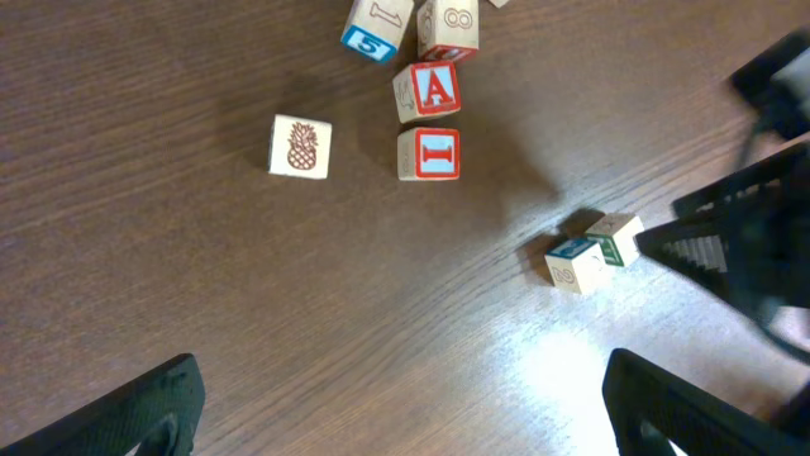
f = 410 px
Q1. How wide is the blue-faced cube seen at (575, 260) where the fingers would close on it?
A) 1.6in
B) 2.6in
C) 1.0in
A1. A

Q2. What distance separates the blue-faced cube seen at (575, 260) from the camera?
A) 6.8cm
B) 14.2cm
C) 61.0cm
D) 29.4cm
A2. D

